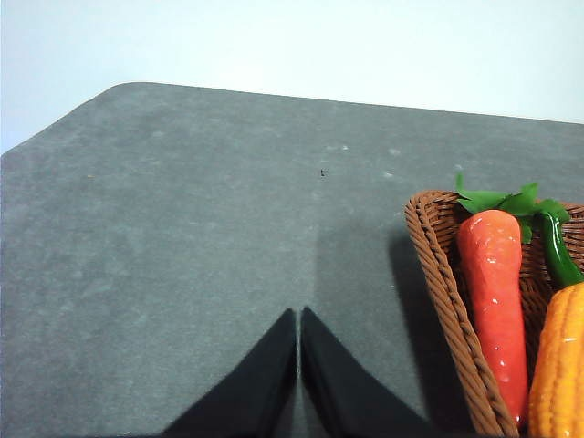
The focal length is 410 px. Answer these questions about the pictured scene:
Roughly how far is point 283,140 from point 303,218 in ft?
0.637

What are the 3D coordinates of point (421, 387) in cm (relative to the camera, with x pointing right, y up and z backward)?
(7.1, -10.2, -25.2)

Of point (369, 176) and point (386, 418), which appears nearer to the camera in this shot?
point (386, 418)

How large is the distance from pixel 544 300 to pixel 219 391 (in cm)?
30.0

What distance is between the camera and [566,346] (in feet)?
0.695

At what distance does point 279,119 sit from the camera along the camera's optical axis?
0.635 m

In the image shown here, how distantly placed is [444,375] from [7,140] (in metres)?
0.875

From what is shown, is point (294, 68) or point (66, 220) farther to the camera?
point (294, 68)

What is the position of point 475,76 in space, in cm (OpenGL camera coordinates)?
(28.6, 23.6, -69.2)

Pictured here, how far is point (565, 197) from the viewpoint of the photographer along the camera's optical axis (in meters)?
0.482

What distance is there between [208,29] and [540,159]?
0.538 meters

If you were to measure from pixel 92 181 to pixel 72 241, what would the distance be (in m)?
0.105

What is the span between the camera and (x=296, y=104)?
70.1cm

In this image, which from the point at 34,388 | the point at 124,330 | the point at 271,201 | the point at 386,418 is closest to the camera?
the point at 386,418

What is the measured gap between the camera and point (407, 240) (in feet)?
1.255

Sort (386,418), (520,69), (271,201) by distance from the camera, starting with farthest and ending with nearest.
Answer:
(520,69), (271,201), (386,418)

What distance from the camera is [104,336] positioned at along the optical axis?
26.5 cm

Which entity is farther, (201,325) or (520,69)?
(520,69)

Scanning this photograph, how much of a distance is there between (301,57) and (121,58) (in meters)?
0.304

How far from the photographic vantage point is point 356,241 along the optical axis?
14.77 inches

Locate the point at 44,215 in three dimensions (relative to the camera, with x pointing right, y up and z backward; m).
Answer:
(-0.229, 0.002, -0.368)

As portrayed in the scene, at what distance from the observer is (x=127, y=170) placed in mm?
451

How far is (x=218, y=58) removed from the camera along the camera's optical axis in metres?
0.695
